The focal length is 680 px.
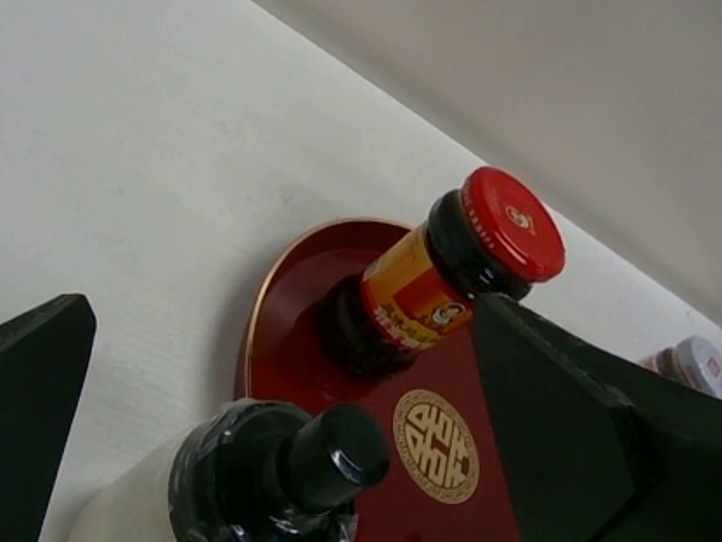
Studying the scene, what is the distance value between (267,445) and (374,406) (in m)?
0.209

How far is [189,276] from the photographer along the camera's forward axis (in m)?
0.366

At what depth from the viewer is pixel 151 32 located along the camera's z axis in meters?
0.453

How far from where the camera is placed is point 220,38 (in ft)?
1.649

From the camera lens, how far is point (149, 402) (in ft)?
1.026

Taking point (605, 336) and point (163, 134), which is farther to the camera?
point (605, 336)

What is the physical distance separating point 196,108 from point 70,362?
340 millimetres

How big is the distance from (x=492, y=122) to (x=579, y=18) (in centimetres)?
13.0

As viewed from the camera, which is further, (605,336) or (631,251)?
(631,251)

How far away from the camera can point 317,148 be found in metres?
0.512

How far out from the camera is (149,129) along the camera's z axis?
404mm

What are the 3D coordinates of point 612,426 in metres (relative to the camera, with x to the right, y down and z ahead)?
(0.030, 0.019, 0.086)

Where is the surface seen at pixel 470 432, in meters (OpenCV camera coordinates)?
(0.070, 0.104, 0.451)

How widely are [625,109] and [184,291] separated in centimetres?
50.2

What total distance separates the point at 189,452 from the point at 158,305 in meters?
0.152

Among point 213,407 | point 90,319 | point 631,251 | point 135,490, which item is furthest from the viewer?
point 631,251

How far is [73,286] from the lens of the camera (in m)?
0.316

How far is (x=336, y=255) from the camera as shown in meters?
0.450

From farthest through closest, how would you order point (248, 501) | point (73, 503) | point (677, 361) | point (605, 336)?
point (605, 336) > point (677, 361) > point (73, 503) > point (248, 501)

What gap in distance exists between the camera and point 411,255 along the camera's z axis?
1.166 feet

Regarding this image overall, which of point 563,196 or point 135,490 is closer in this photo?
point 135,490

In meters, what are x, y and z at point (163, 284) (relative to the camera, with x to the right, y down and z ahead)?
(-0.105, 0.007, 0.352)
